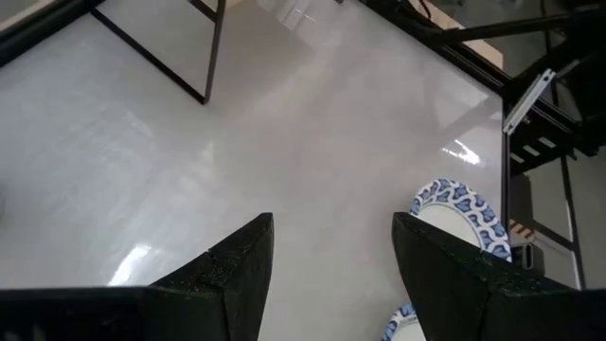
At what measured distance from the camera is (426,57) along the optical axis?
691 millimetres

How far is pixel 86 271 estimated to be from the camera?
0.968 feet

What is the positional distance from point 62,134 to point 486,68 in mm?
837

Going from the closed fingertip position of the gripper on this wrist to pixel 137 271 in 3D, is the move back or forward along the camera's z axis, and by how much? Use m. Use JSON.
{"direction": "forward", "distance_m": 0.201}

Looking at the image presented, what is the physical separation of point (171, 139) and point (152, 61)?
0.124 m

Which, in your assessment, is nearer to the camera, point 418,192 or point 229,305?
point 229,305

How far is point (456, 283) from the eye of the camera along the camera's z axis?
0.069m

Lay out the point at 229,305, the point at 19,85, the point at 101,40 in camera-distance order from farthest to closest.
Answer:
the point at 101,40 → the point at 19,85 → the point at 229,305

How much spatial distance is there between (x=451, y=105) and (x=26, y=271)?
0.711 metres

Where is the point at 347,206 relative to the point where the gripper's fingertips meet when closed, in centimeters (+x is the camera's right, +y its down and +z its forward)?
(4.8, 2.8, 32.6)

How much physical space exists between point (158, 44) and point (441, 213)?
1.632 feet

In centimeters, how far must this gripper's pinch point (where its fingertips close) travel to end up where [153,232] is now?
28.7

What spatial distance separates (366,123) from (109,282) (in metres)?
0.421

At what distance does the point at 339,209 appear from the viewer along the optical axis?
0.429 metres

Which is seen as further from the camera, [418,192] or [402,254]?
[418,192]

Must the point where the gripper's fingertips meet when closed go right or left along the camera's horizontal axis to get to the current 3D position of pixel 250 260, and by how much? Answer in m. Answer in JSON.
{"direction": "left", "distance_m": 0.024}

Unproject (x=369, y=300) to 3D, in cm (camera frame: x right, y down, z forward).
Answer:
(8.2, 16.2, 39.0)

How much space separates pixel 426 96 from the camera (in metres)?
0.627

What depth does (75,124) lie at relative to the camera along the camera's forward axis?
34.8 centimetres

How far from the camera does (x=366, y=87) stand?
0.565 meters

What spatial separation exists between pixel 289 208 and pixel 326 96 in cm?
21.6

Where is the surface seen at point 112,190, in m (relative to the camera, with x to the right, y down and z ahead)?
(-0.212, 0.018, 0.333)

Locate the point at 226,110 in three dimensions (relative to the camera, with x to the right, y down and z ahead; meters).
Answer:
(-0.111, -0.090, 0.431)

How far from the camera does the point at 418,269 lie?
0.087m

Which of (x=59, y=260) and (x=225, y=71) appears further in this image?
(x=225, y=71)

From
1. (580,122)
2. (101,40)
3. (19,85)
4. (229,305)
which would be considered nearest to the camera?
(229,305)

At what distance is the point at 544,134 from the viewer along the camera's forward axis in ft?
2.518
